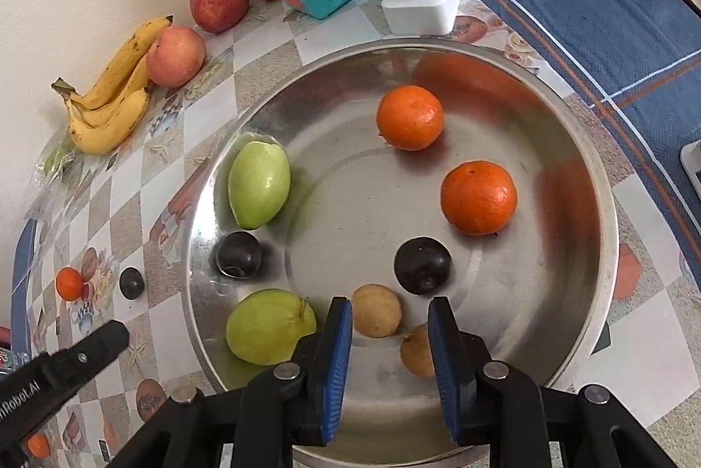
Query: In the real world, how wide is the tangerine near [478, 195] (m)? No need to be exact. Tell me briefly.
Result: Width-wise, the tangerine near [478, 195] comes in at 0.03 metres.
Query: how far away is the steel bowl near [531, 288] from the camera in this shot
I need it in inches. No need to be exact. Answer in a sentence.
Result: The camera is separated from the steel bowl near [531, 288] by 6 inches.
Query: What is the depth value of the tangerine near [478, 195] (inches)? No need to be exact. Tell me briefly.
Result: The depth of the tangerine near [478, 195] is 6 inches.
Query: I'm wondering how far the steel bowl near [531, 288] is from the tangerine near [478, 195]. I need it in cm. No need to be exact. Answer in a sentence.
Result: A straight line from the tangerine near [478, 195] to the steel bowl near [531, 288] would be 5 centimetres long.
